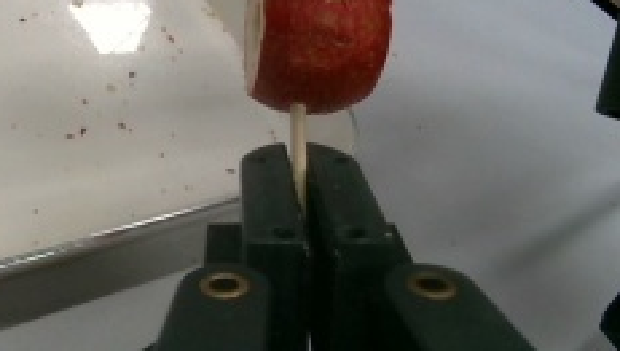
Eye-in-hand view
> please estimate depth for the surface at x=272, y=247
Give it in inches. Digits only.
3.0
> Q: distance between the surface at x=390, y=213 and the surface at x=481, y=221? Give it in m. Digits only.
0.039
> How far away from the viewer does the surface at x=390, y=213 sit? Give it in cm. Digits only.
19.9
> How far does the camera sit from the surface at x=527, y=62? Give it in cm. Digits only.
32.5
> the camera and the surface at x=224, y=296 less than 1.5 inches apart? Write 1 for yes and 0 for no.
0
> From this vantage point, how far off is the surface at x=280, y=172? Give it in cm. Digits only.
9.5
